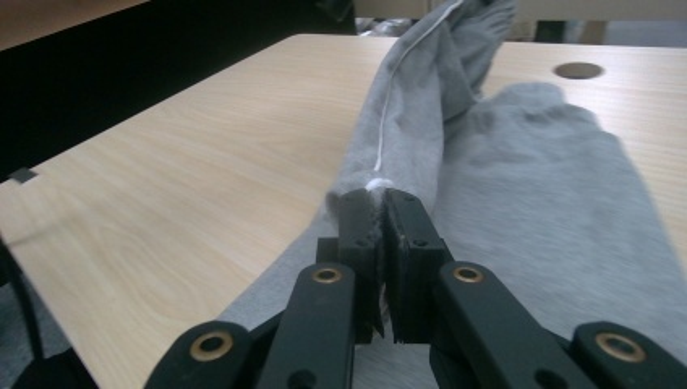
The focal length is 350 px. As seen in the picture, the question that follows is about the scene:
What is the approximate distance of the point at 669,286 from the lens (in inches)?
7.84

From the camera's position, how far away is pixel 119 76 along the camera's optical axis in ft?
2.146

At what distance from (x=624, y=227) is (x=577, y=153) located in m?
0.086

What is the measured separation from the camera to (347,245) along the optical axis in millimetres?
84

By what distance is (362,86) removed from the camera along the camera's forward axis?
0.474 meters

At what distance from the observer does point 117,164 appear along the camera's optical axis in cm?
42.6

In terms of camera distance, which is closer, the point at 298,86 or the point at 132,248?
the point at 132,248

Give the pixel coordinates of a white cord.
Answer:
(381,128)

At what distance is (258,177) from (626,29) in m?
2.061

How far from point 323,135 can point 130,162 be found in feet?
0.780

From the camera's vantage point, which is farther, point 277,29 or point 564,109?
point 277,29

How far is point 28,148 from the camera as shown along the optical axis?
586 millimetres

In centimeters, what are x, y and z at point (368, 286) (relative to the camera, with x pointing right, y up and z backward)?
(0.6, -2.2, -8.4)

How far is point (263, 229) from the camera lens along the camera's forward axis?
29.5 centimetres

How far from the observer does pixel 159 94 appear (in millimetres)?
714

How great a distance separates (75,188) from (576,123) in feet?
1.733

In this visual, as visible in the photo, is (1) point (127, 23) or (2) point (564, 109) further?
(1) point (127, 23)

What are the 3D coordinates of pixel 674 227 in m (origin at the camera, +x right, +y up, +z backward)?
(0.217, -0.022, -0.229)
